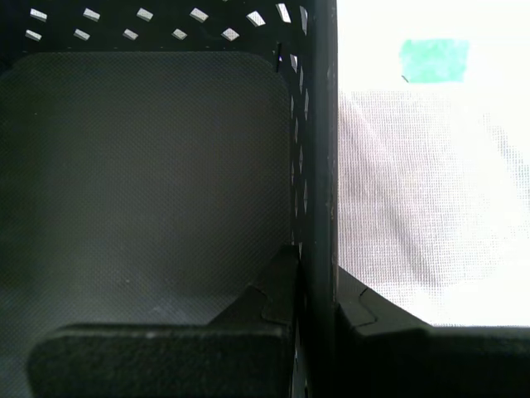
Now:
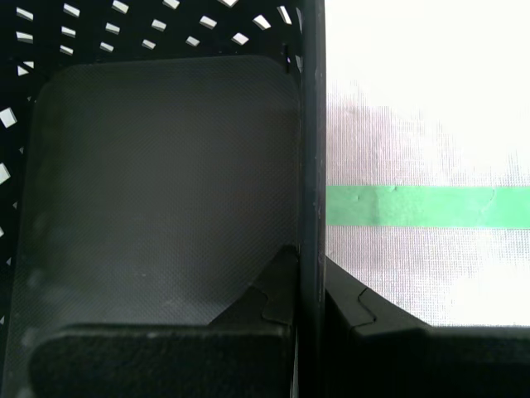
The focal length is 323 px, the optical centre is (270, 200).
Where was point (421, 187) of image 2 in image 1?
out of view
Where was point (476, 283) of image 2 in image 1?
out of view
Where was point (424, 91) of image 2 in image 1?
out of view
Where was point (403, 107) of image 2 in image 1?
out of view
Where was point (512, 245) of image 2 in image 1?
out of view
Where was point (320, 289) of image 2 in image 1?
on the gripper
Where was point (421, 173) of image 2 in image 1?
out of view
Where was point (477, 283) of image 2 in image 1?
out of view
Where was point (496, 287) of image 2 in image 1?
out of view
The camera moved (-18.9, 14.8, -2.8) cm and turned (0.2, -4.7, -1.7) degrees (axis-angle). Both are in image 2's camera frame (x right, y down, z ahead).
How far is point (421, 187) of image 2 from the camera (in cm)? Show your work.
Same point in image 1: out of view, so can't triangulate
Depth: about 14.6 cm
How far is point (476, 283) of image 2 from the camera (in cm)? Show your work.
Same point in image 1: out of view, so can't triangulate
Depth: about 14.1 cm
